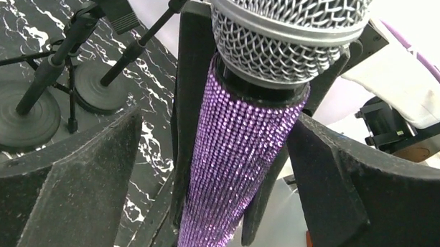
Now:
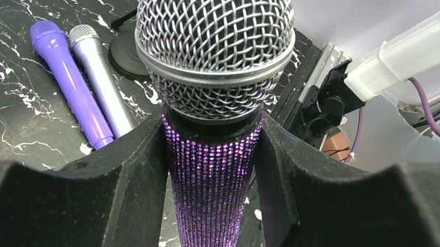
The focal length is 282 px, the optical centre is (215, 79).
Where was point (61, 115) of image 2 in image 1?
out of view
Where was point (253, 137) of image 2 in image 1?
moved
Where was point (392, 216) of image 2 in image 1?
on the gripper
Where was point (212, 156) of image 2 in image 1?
moved
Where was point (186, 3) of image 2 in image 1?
moved
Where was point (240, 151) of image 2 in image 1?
moved
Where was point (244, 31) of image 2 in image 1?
moved
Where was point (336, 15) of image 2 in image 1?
hidden
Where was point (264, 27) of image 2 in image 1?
moved
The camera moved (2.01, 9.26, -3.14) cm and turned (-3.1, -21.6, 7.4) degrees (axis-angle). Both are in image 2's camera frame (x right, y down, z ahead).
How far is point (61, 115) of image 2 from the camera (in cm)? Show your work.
In image 1: out of view, so can't triangulate
Depth ~ 40.5 cm
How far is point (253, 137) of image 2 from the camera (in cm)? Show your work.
In image 1: it moved, so can't triangulate
Depth ~ 10.8 cm
